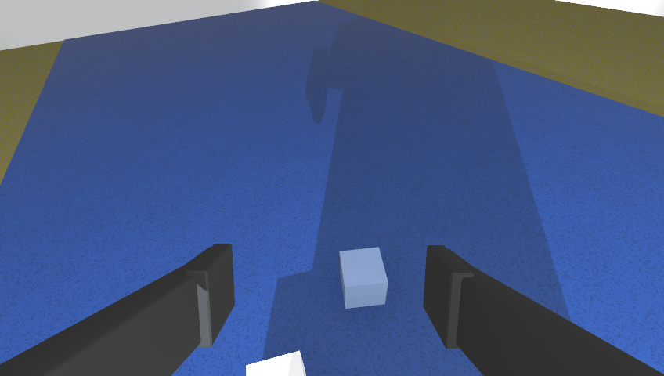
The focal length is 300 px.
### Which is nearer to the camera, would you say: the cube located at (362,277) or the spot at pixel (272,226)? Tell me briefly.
Should be the cube located at (362,277).

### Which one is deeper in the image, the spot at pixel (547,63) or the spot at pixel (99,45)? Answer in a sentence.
The spot at pixel (547,63) is deeper.

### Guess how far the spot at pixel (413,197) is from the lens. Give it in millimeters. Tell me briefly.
304 mm, roughly.

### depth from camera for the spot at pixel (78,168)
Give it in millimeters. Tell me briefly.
Approximately 367 mm.

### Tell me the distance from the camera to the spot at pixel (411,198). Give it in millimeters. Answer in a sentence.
That's 304 mm.

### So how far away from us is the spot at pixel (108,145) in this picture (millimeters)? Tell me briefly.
Somewhere near 404 mm.

